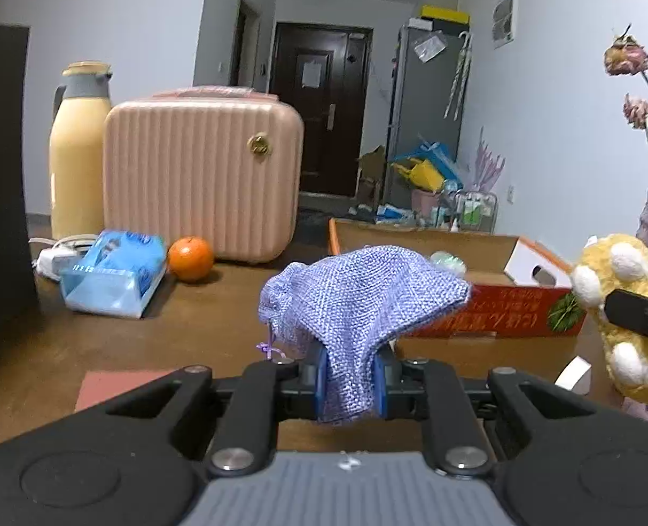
Q1. which of the spot at pixel (120, 268) and the spot at pixel (395, 271) does the camera see from farther away
Tell me briefly.
A1. It would be the spot at pixel (120, 268).

Q2. What is the distance between the camera and the spot at pixel (642, 60)? (in cm) A rough figure will do. Tell me briefly.
A2. Estimated at 35 cm.

Q3. How far does the spot at pixel (395, 271) sit from the spot at pixel (642, 60)? (in cm) A rough figure will do. Tell me briefly.
A3. My estimate is 51 cm.

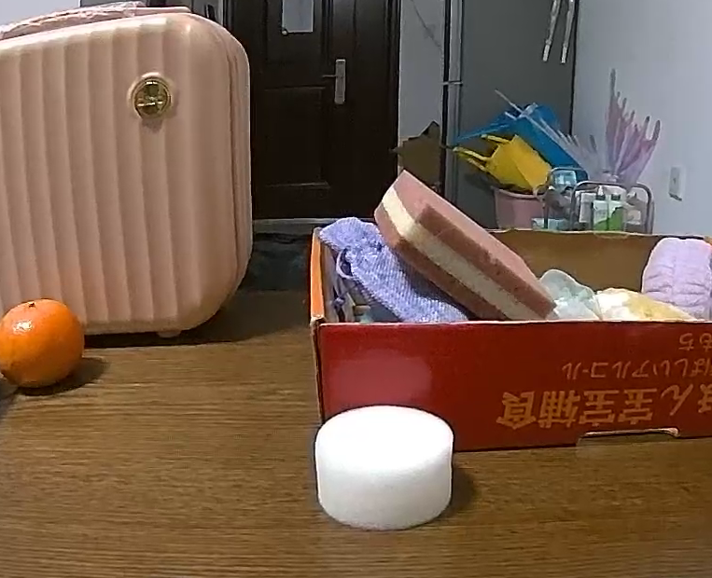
Q4. which of the spot at pixel (658, 121) and the spot at pixel (334, 343) does the camera see from farther away
Tell me briefly.
A4. It would be the spot at pixel (658, 121).

Q5. What is the distance between the camera and the spot at pixel (414, 494)? (in cm) A rough figure will do. Tell me briefly.
A5. Estimated at 28 cm.

Q6. How far does the spot at pixel (334, 343) sit from the spot at pixel (606, 146)? (in cm) A rough figure will do. Tell me briefly.
A6. My estimate is 241 cm.

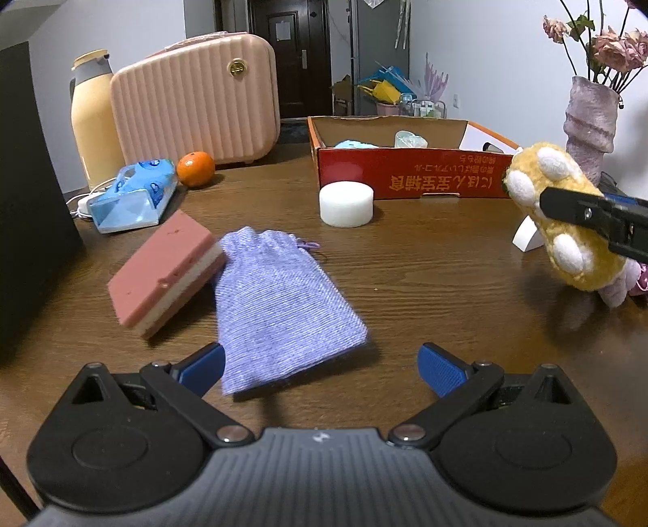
Q7. which of the spot at pixel (76, 244) and the spot at pixel (335, 440) does the camera see from farther away
Tell me briefly.
A7. It would be the spot at pixel (76, 244).

Q8. What is the distance between the camera and the spot at pixel (213, 381)? (in cm) A rough figure will do. Tell me briefly.
A8. Estimated at 12 cm.

Q9. How far does the spot at pixel (461, 32) sit from the spot at pixel (382, 76)? (in cm) A rough figure will do. Tell me briefly.
A9. My estimate is 108 cm.

